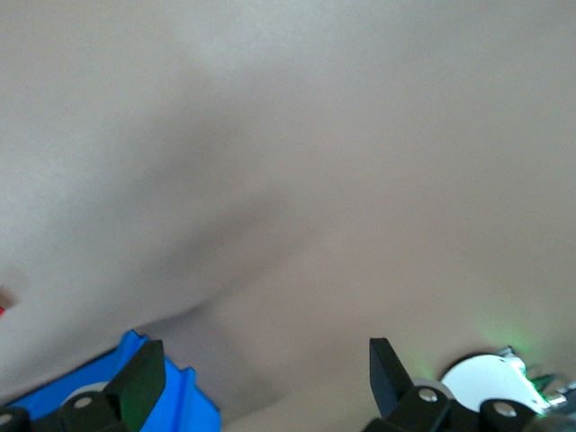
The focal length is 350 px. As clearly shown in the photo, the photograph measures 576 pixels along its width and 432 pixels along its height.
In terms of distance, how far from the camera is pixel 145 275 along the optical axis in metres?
0.497

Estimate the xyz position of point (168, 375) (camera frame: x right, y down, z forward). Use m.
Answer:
(-0.190, 0.248, 0.541)

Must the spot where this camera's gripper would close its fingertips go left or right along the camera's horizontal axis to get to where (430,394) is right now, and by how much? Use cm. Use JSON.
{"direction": "right", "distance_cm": 5.2}

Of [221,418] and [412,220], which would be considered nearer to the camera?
[412,220]

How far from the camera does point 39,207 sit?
43.6 centimetres

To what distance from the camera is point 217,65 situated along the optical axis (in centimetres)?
39.3

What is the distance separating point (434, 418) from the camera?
9.3 cm

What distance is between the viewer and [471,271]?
567mm

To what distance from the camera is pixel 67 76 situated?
0.378 meters

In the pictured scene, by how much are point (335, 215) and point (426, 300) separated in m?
0.234

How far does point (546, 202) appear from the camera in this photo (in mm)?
529

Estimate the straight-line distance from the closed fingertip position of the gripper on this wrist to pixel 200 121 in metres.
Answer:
0.322

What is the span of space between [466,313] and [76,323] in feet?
2.085

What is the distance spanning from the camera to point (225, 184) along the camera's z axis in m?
0.454

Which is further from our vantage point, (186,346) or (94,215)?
(186,346)

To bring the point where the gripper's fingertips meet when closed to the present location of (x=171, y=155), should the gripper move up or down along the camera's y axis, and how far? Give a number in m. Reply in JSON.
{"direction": "up", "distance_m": 0.137}

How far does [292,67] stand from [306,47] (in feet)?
0.088

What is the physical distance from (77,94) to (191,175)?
0.497 feet

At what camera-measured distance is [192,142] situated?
1.397 ft

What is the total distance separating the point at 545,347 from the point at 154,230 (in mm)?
751

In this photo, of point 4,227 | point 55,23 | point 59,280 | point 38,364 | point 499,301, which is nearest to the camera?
point 55,23

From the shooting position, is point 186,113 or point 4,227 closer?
point 186,113

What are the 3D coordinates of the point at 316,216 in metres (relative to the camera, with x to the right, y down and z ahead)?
(0.037, -0.001, 0.490)

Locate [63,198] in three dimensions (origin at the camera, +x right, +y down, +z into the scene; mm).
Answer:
(-285, -24, 435)

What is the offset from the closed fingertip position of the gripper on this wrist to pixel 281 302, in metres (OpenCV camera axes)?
(-0.003, 0.074, 0.383)

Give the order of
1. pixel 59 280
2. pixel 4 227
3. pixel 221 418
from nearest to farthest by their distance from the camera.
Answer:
pixel 4 227
pixel 59 280
pixel 221 418

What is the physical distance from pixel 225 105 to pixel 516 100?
0.376 meters
